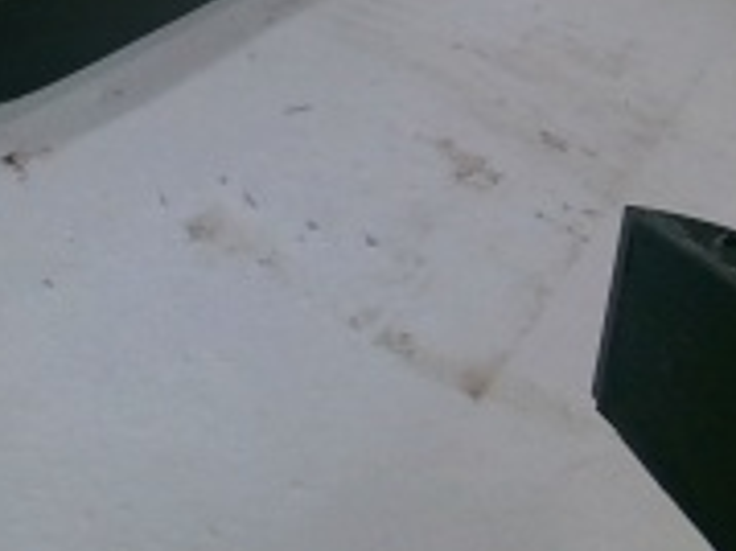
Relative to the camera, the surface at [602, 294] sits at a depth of 218 millimetres.
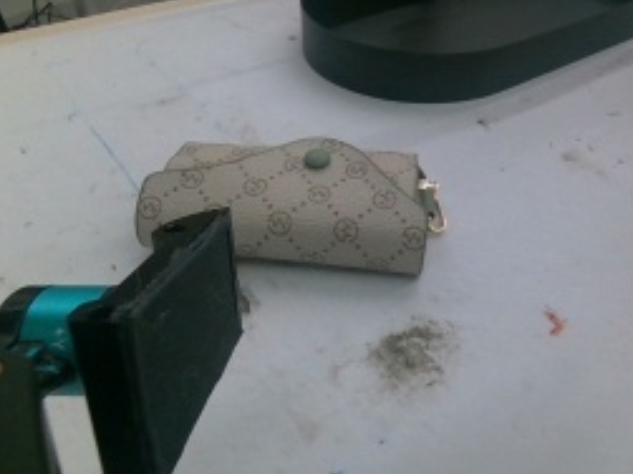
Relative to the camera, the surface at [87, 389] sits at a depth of 75 millimetres.
